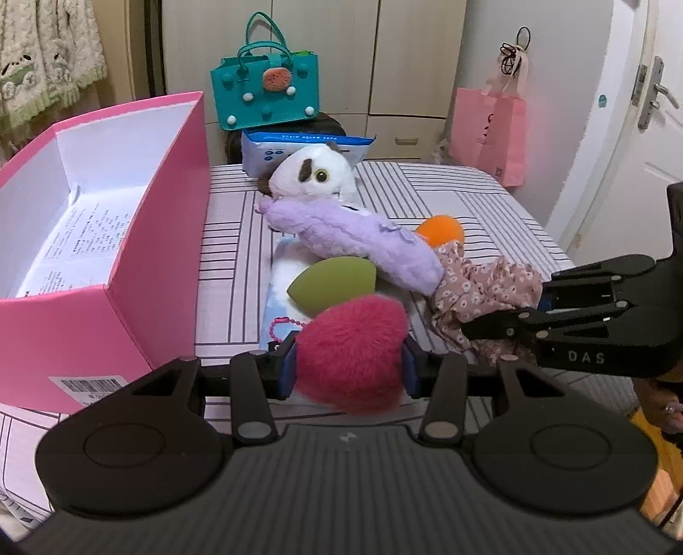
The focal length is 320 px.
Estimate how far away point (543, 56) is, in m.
0.63
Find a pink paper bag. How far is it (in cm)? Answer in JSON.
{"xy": [489, 118], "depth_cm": 84.7}
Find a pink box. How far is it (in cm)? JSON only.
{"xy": [103, 201], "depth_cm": 30.2}
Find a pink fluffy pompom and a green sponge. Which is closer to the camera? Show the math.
Pink fluffy pompom: pixel (349, 349), depth ≈ 13.3 cm
Green sponge: pixel (331, 282), depth ≈ 18.0 cm
Depths: 13.3 < 18.0
Closer: pink fluffy pompom
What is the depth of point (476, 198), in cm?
38.4
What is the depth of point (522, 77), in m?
0.71
